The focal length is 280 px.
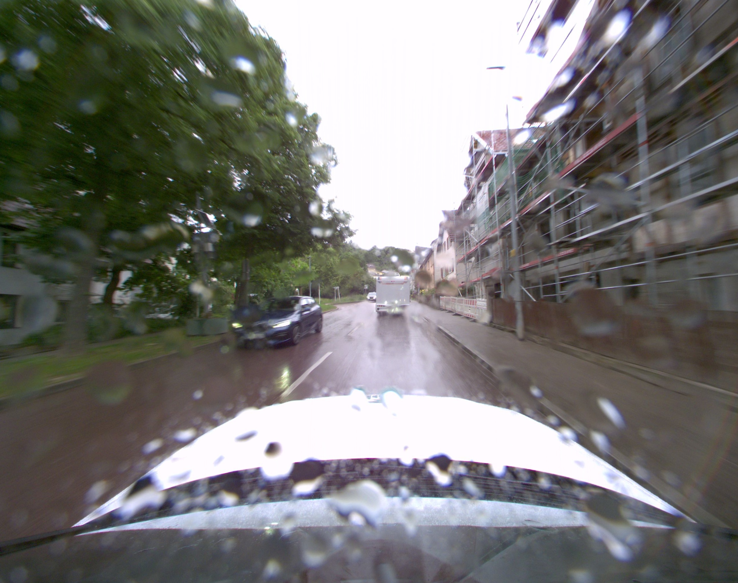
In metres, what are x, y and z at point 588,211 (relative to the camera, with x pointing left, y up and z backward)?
(-6.59, 2.39, -8.48)

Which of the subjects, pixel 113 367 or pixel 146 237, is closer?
pixel 113 367

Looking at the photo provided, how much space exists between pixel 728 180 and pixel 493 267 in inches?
520

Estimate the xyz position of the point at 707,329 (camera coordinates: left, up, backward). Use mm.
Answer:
(-3991, -467, -3306)

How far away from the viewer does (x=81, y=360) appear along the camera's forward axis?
5.39 meters

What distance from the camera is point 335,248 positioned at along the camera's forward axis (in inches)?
601

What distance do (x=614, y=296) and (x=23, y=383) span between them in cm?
1484

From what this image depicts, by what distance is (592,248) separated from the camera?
8.50m

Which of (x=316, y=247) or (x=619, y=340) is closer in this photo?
(x=619, y=340)

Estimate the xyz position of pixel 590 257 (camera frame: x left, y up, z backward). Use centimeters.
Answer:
(-811, 121, -1033)

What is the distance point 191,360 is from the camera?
21.0 ft

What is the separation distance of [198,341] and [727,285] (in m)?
12.3

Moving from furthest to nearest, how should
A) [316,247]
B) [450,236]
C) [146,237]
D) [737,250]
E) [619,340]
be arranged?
1. [450,236]
2. [316,247]
3. [146,237]
4. [737,250]
5. [619,340]

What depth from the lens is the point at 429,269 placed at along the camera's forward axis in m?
46.4

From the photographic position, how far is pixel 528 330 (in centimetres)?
790

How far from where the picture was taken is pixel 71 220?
12.2m

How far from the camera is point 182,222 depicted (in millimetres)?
8470

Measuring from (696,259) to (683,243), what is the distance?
1.29 feet

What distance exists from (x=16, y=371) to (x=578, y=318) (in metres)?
10.2

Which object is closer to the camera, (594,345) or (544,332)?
(594,345)

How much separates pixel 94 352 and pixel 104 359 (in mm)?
931

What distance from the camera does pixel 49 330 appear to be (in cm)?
1082

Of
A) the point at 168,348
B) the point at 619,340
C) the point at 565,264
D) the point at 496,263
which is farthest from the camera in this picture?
the point at 496,263
